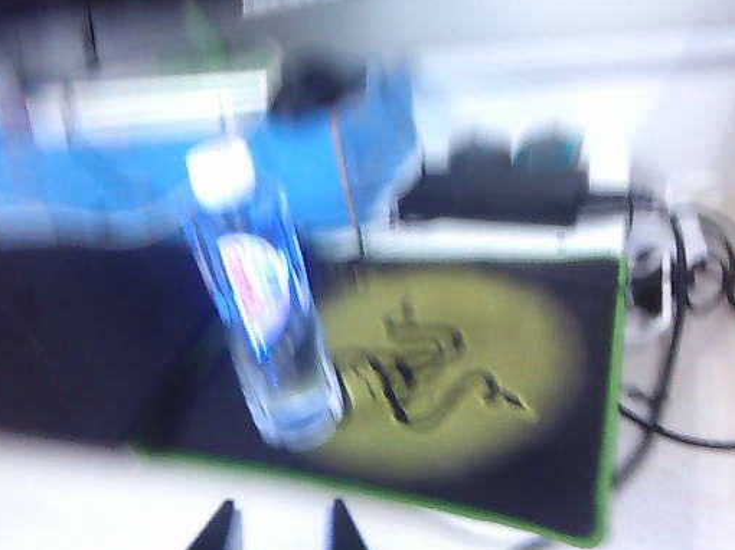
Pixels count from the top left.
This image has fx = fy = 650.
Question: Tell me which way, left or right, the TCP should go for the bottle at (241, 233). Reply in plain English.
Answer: With respect to the fingers, the bottle at (241, 233) is located on the left.

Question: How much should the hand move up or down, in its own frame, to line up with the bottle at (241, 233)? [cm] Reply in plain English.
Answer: The up/down move of the end effector in its own frame that lines it up with the bottle at (241, 233) is 8.6 cm down.

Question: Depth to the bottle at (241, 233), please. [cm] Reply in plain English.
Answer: The distance from the camera to the bottle at (241, 233) is 33.1 cm.

